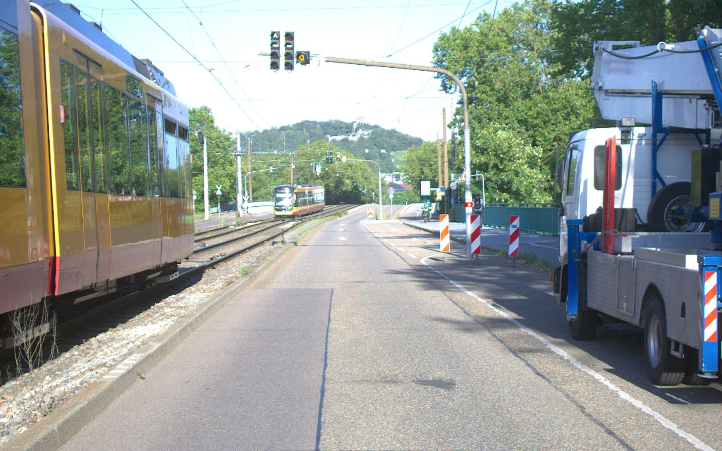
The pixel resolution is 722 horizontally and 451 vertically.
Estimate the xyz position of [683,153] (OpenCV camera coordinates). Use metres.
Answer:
(3.63, -0.74, 14.38)

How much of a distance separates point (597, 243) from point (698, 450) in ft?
19.5

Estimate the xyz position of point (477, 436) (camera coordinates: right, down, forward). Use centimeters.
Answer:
(81, 145, 873)

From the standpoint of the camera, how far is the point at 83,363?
12.0 m

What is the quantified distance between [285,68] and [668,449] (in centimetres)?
2886

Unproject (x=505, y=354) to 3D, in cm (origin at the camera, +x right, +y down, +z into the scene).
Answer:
(151, 136, 1323)

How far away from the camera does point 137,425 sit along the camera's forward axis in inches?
348

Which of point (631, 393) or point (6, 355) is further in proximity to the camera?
point (6, 355)

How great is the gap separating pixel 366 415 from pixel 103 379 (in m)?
2.29

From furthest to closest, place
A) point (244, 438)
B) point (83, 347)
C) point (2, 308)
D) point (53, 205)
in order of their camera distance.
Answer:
point (83, 347) → point (53, 205) → point (2, 308) → point (244, 438)

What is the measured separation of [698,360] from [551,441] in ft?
9.57

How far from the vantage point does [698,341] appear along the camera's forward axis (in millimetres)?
9905

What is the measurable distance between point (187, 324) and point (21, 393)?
4.64 meters

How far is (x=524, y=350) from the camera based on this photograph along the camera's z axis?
13617 millimetres

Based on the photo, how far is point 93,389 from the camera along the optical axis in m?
10.0

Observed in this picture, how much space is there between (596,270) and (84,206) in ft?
18.0

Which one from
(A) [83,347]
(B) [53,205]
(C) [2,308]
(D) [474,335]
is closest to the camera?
(C) [2,308]

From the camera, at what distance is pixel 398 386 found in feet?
35.7

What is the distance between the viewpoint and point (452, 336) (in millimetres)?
14909

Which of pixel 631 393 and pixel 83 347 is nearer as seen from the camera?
pixel 631 393

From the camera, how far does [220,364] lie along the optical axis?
12188 millimetres

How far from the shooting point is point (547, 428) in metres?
8.85
